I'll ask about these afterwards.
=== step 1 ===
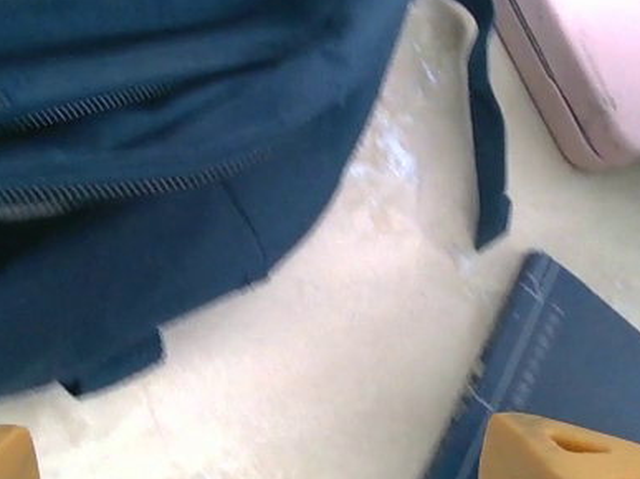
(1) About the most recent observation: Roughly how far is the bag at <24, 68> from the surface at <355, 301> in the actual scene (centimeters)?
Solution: The 3D distance between the bag at <24, 68> and the surface at <355, 301> comes to 13.7 cm.
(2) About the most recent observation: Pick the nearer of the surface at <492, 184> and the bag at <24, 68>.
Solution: For the surface at <492, 184> versus the bag at <24, 68>, closer to the camera is the bag at <24, 68>.
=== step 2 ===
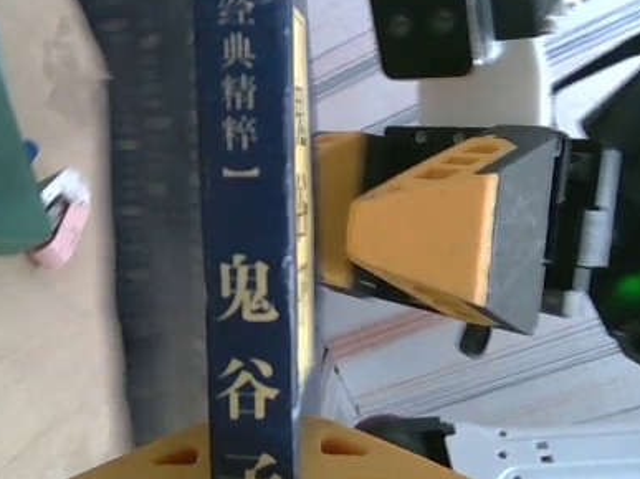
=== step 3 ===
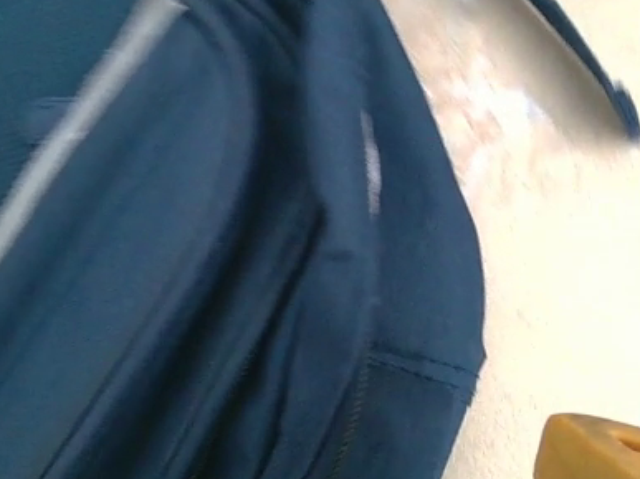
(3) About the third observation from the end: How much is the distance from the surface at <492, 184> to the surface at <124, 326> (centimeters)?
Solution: From the surface at <492, 184> to the surface at <124, 326> it is 16.7 cm.
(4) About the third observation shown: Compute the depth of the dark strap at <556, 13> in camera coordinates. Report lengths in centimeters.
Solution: The dark strap at <556, 13> lies at roughly 20.9 cm from the camera.
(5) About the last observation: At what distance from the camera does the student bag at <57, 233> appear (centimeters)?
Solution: The photo places the student bag at <57, 233> at a depth of 16.3 cm.
